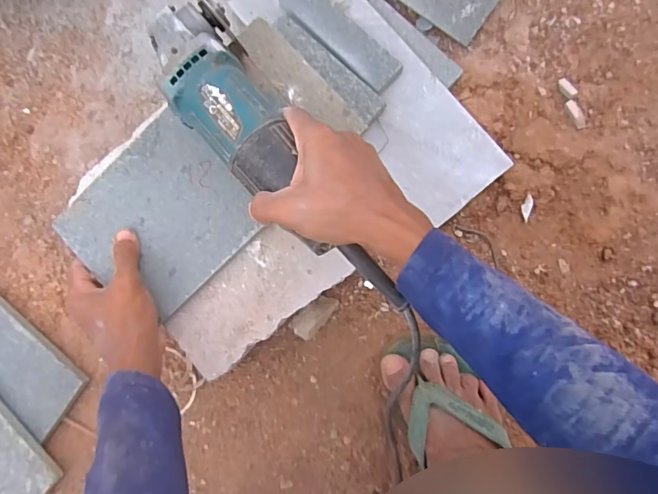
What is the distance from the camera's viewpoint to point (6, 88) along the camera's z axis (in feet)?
1.899

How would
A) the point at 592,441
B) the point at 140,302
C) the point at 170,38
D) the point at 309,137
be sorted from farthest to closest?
the point at 140,302 > the point at 170,38 > the point at 309,137 > the point at 592,441

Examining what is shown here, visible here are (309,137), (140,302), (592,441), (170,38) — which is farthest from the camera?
(140,302)

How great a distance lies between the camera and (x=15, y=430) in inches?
21.59

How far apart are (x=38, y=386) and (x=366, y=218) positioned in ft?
1.607

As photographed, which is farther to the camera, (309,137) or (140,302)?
(140,302)

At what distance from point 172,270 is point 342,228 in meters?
0.224

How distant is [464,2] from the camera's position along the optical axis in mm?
485

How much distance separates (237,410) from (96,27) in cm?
49.3

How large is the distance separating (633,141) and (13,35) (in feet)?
2.446

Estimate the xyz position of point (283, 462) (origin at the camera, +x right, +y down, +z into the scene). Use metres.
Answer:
(-0.051, 0.240, 0.526)

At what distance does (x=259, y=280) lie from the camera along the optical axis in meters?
0.456

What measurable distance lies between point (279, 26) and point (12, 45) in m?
0.359

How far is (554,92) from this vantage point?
494mm

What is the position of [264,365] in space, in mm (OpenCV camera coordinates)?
(-73, 134, 531)

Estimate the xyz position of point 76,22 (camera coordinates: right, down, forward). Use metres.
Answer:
(-0.313, -0.279, 0.563)

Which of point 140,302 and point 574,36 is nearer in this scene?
point 140,302

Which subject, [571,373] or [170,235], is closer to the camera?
[571,373]

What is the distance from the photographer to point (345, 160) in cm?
31.5

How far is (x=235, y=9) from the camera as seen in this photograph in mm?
508

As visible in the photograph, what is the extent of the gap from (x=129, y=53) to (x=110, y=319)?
32.9 centimetres

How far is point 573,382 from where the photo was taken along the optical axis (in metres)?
0.263

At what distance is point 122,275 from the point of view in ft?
1.402
